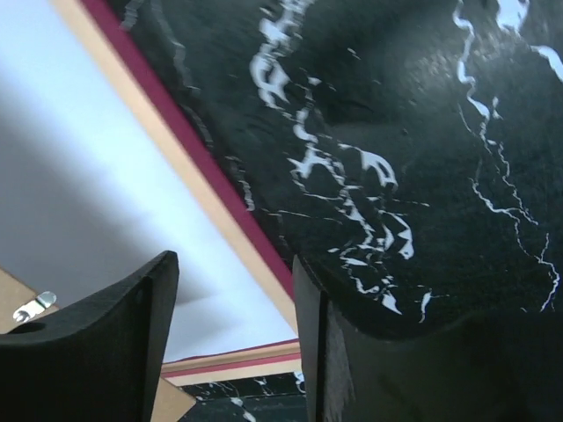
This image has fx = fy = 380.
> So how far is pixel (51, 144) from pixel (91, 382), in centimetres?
23.4
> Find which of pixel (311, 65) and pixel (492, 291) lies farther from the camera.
pixel (492, 291)
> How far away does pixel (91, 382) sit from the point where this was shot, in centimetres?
6.2
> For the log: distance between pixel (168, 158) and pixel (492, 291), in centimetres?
21.5
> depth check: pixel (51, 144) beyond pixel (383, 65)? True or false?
true
